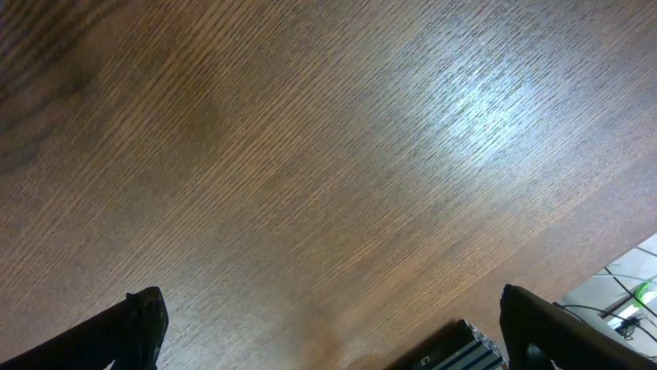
### Can you see whether the point at (126,105) or the point at (412,139) is farther from the camera?
The point at (412,139)

### Does the camera see the point at (94,199) from a shorter distance than the point at (653,175)?
Yes

### Which sits further from the lens, the point at (344,99) or the point at (633,229)?
The point at (633,229)

### Looking at this photo, what's the depth of the point at (344,95), in centimetres? A rough figure will do.
Approx. 18 centimeters

